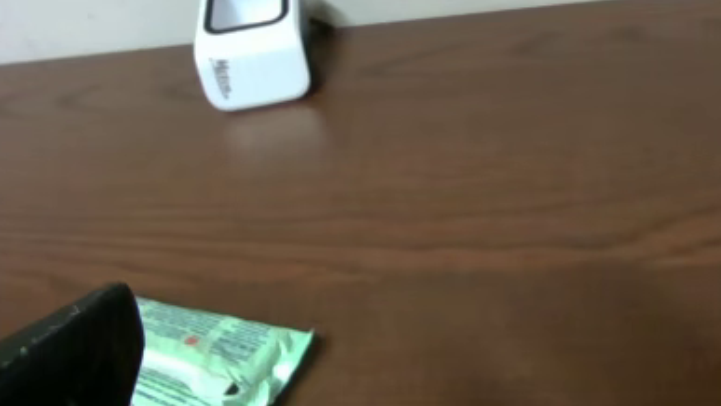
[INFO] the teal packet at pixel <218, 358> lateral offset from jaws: left by 0.096 m
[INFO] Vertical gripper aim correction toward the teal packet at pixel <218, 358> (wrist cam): down
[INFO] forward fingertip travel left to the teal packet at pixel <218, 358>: 0.119 m
